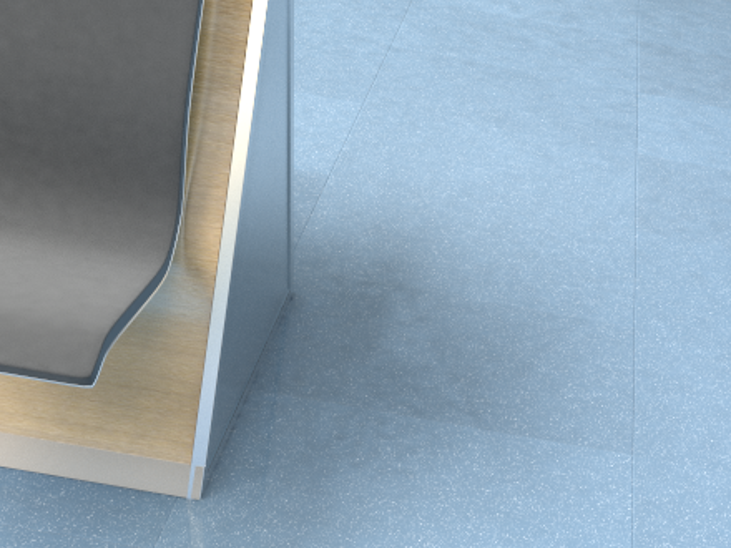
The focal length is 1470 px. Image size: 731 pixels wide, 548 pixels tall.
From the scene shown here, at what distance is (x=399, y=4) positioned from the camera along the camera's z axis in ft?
15.8

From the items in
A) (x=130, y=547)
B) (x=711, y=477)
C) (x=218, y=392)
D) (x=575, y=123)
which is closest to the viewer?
(x=130, y=547)

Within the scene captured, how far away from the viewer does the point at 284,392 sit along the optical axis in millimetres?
2695

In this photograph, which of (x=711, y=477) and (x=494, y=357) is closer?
(x=711, y=477)

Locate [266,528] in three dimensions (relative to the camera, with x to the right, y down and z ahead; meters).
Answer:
(-0.16, 0.40, 2.34)

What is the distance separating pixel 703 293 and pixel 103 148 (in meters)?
1.50

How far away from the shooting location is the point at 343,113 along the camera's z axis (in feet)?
12.9

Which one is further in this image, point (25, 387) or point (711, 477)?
point (711, 477)

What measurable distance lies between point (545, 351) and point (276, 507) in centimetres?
77

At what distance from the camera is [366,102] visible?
401 centimetres

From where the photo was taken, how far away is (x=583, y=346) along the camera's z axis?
297cm

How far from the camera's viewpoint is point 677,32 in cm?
494

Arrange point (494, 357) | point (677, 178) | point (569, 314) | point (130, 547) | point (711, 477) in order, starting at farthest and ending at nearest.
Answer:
point (677, 178)
point (569, 314)
point (494, 357)
point (711, 477)
point (130, 547)

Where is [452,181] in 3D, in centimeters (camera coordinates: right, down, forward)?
(21, -22, 362)

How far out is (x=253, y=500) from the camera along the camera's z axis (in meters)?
2.40

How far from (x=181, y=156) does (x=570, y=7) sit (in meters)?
3.00

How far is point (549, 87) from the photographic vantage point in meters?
4.30

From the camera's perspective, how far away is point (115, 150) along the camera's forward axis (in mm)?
2282

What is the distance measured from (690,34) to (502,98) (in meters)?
1.09

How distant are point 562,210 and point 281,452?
128 centimetres

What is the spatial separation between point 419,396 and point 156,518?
602 mm

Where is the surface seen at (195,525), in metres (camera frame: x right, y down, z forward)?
(-0.26, 0.39, 2.33)

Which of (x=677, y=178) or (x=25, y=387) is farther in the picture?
(x=677, y=178)
